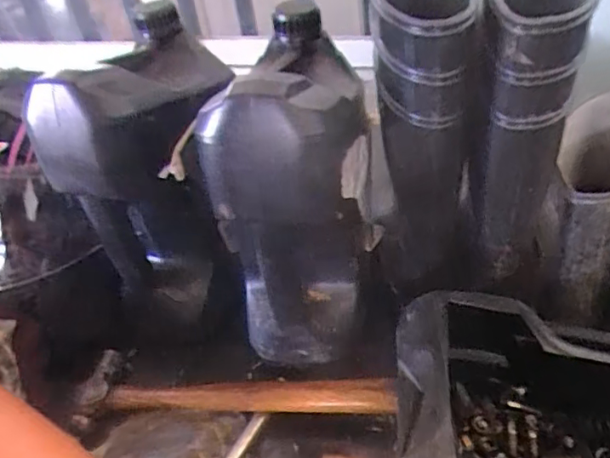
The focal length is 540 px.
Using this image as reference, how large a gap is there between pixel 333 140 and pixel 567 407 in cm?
32.4

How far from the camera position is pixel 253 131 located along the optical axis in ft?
1.27

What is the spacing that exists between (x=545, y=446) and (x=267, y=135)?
358 millimetres

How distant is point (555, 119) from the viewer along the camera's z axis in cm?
38.4

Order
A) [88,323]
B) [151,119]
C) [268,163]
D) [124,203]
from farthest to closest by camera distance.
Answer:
[88,323], [124,203], [151,119], [268,163]

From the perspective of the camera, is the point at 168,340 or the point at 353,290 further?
the point at 168,340

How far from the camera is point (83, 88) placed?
432 millimetres

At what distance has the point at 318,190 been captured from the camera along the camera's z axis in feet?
1.37

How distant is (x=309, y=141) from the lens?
404mm

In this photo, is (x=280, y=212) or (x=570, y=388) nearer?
(x=280, y=212)

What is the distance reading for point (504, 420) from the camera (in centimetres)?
49.1

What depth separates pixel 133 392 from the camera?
564mm

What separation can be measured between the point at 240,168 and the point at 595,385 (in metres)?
0.38

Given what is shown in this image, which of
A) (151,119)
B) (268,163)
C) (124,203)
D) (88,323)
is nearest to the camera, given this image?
(268,163)

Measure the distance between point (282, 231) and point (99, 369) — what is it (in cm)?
30.5

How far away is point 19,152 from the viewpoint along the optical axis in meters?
0.64

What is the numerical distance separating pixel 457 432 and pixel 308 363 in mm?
158

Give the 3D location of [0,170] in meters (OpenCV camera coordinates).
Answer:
(-0.308, -0.059, 0.558)

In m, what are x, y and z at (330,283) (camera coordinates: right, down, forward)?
(0.025, 0.054, 0.529)

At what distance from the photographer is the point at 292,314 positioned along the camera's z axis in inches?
20.34

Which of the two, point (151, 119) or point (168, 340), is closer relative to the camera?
point (151, 119)

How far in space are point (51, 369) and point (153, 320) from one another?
0.456 ft

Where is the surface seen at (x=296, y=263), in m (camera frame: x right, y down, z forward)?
(-0.008, 0.032, 0.496)
